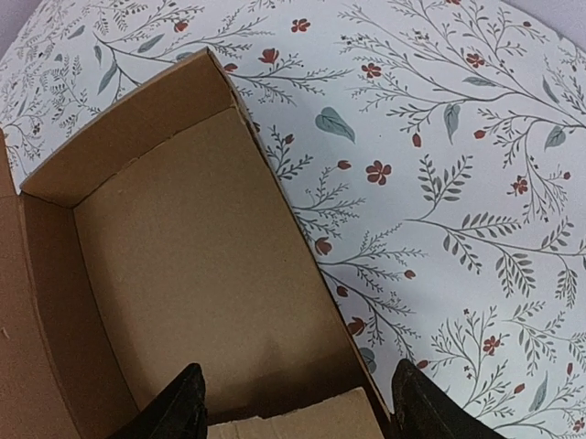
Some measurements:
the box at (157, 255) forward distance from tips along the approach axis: 0.119 m.
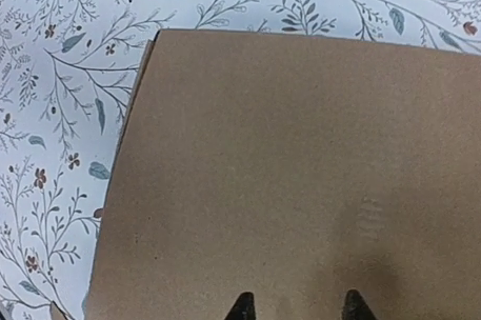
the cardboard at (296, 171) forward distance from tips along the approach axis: 0.073 m.
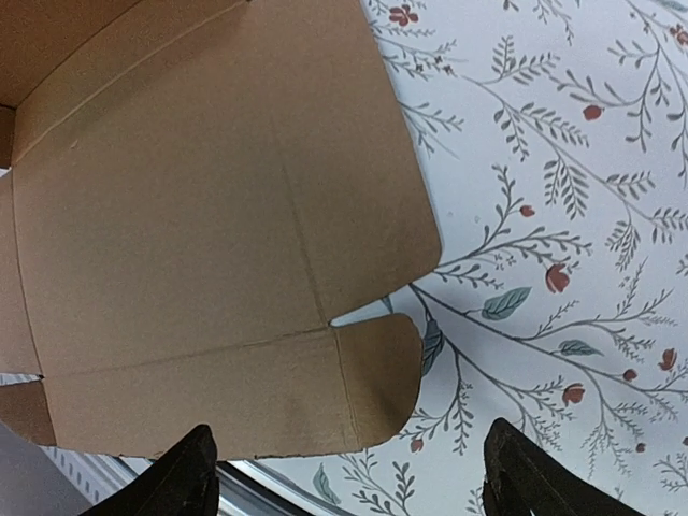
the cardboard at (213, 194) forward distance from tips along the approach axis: 0.109 m.
